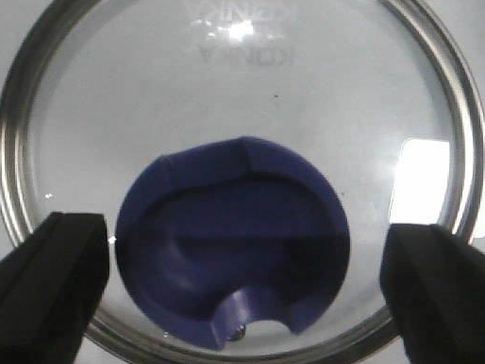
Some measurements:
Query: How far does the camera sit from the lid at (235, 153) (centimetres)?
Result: The lid at (235, 153) sits 11.3 centimetres from the camera.
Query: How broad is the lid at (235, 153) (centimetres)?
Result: The width of the lid at (235, 153) is 5.9 centimetres.
